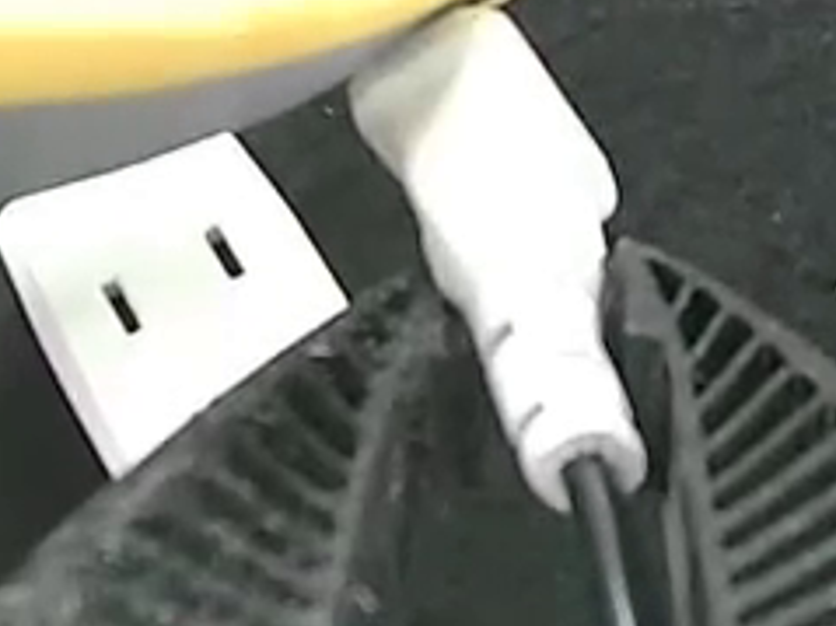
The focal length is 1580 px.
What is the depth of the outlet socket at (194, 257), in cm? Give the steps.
Actual size ≈ 3.0 cm
Edge pixels: (45, 351), (285, 201)
Size in the image = √((285 - 45)² + (351 - 201)²) = 283 px
Distance from the camera = focal length · actual size / size in the image = 1580 · 3.0 / 283 = 16.7 cm
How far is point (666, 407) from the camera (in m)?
0.112
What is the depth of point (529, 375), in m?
0.114
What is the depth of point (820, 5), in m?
0.223
